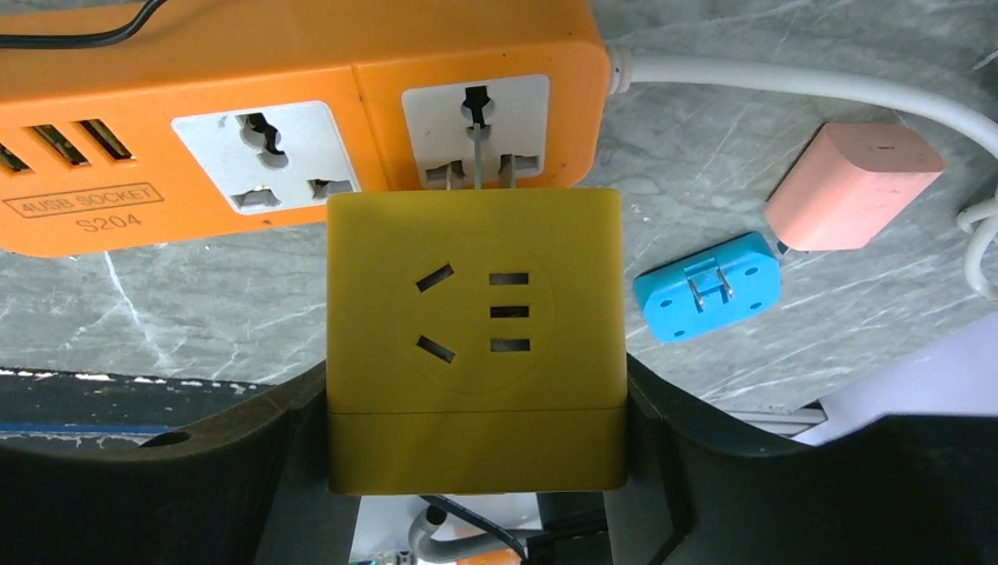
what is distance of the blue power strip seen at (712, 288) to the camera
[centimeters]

23.8 cm

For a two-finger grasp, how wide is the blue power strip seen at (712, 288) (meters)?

0.065 m

